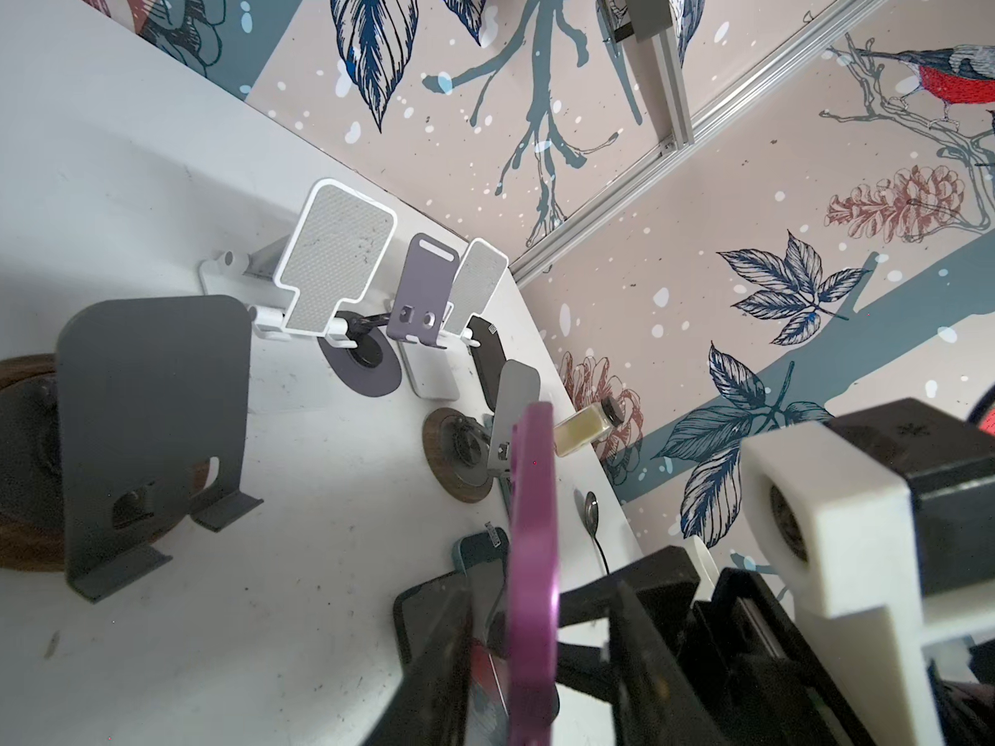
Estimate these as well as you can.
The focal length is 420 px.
How far are the gripper fingertips from the empty stand at (151, 413)? (in centimetres) Leave out the unit.
16.7

